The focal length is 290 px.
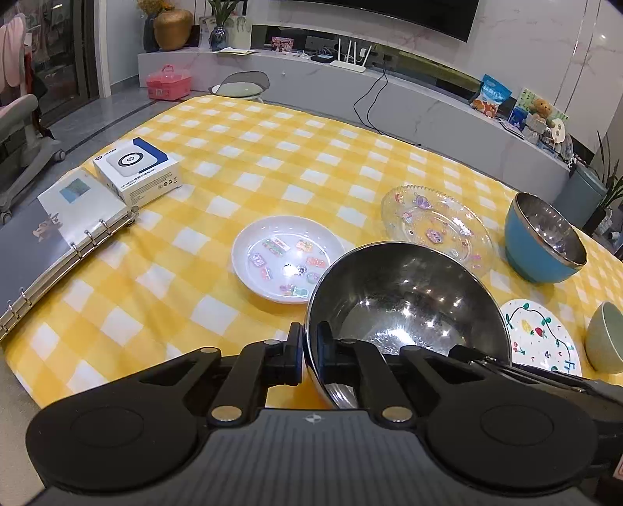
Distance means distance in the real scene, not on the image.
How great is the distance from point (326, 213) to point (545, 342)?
0.277 meters

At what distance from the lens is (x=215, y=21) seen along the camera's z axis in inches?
53.23

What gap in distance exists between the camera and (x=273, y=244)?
0.255 metres

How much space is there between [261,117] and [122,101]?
1865mm

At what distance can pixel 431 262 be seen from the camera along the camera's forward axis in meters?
0.181

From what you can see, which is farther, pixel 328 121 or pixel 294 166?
pixel 328 121

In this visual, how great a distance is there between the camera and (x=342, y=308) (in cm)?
17.1

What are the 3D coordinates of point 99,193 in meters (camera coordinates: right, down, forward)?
(-0.221, -0.069, 0.235)

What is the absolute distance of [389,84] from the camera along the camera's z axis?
4.263 feet

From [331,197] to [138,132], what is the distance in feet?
1.145

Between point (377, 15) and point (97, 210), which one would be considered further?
point (377, 15)

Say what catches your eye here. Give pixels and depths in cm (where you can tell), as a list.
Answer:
- open ring binder (58, 234)
- yellow checked tablecloth (273, 156): 36.6 cm
- small white plate (288, 259): 24.7 cm

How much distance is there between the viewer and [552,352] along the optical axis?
0.214 m

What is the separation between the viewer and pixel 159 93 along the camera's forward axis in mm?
1468

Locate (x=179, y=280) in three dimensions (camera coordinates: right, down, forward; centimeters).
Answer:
(-10.8, 1.6, 21.9)

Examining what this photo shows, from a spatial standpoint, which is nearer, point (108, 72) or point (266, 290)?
point (266, 290)

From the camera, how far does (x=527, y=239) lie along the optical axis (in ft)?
0.826

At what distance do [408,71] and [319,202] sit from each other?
1.634 m
